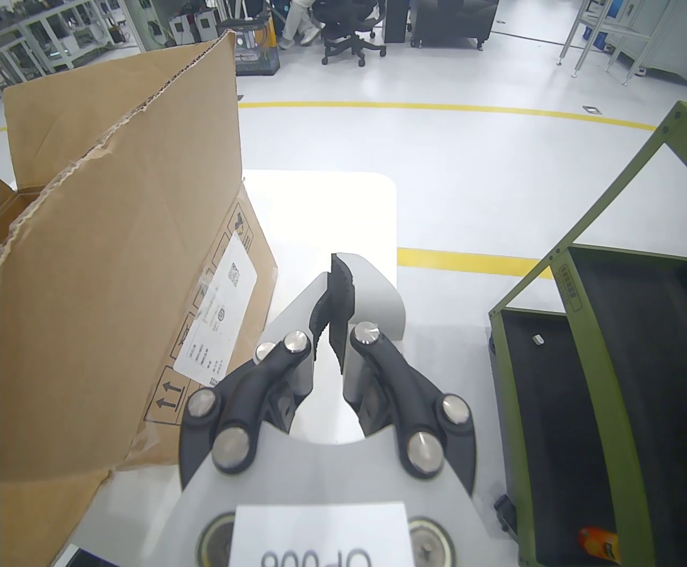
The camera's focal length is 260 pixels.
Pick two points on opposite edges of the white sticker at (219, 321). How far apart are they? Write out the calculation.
True span ≈ 12.8 cm
Edges: (194, 380), (248, 257)
Span in the image = √((248 - 194)² + (380 - 257)²) = 134 px
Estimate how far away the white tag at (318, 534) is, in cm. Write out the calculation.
True span ≈ 3.3 cm
Edges: (232, 534), (409, 534)
Span in the image = 409 - 232 = 177 px
Distance from the camera = focal length · true span / span in the image = 260 · 3.3 / 177 = 4.8 cm
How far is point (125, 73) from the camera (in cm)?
23.8
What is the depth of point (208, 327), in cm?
21.5
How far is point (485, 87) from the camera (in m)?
2.018
